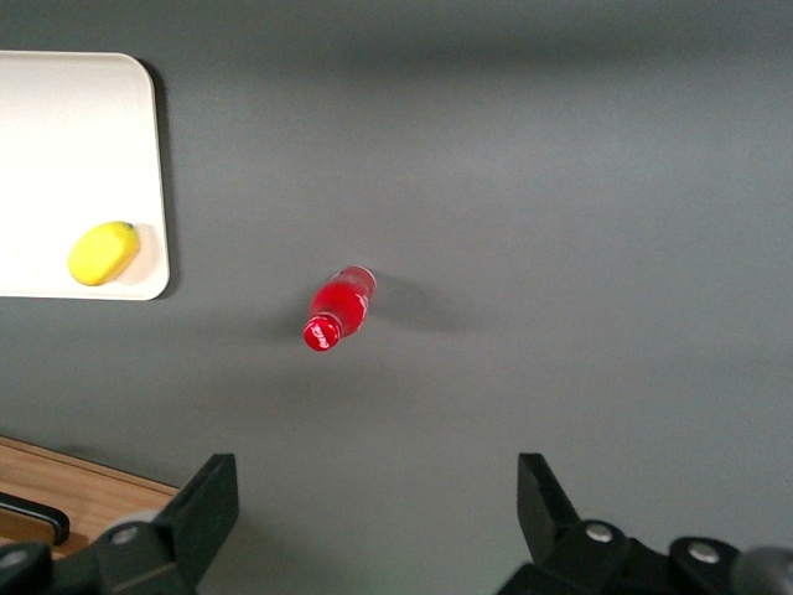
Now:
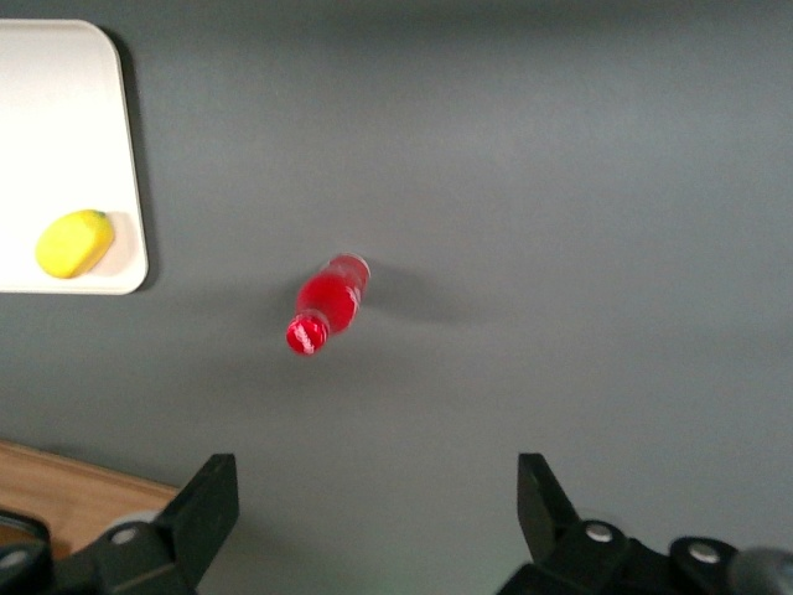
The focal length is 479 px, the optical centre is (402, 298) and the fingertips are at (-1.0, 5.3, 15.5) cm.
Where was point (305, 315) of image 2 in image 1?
[320, 316]
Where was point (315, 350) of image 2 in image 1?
[330, 347]
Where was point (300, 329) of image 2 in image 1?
[316, 328]
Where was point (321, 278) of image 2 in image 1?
[333, 284]
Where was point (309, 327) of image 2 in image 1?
[325, 326]
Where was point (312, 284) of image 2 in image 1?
[326, 289]
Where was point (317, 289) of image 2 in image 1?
[330, 294]
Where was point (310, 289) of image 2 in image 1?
[324, 293]
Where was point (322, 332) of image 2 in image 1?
[336, 331]
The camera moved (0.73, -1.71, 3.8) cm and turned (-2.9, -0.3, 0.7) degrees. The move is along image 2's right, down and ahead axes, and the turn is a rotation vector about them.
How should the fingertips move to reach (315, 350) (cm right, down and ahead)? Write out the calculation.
Match in image 1: (330, 347)
Lens distortion: small
Without the rotation = (330, 347) rotated by (2.9, 0.3, -0.7) degrees = (333, 323)
Disparity in y = 323 - 350 = -27 px
Pixels from centre = 323 - 298 = 25 px
Depth = (focal length · move down - pixels from centre · move ahead) / disparity = (479 · (-1.71) - 25 · 3.8) / (-27) = (-819.09 - 95) / (-27) = -914.09 / (-27) = 33.9 cm
Right of the camera = (x - centre x) · depth / focal length = (315 - 402) · 33.9 / 479 = -6.2 cm
Down from the camera = (y - centre y) · depth / focal length = (350 - 298) · 33.9 / 479 = 3.7 cm
Offset = (right, down, depth) - fingertips = (-6.2, 3.7, 33.9) - (-1.0, 5.3, 15.5) = (-5.2, -1.6, 18.4) cm
Between the fingers? no
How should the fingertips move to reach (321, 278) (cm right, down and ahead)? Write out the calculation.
Match in image 1: (333, 284)
Lens distortion: small
Without the rotation = (333, 284) rotated by (2.9, 0.3, -0.7) degrees = (335, 261)
Disparity in y = 261 - 278 = -17 px
Pixels from centre = 261 - 298 = -37 px
Depth = (focal length · move down - pixels from centre · move ahead) / disparity = (479 · (-1.71) - (-37) · 3.8) / (-17) = (-819.09 - (-140.6)) / (-17) = -678.49 / (-17) = 39.9 cm
Right of the camera = (x - centre x) · depth / focal length = (321 - 402) · 39.9 / 479 = -6.7 cm
Down from the camera = (y - centre y) · depth / focal length = (278 - 298) · 39.9 / 479 = -1.7 cm
Offset = (right, down, depth) - fingertips = (-6.7, -1.7, 39.9) - (-1.0, 5.3, 15.5) = (-5.7, -7.0, 24.4) cm
Between the fingers? no
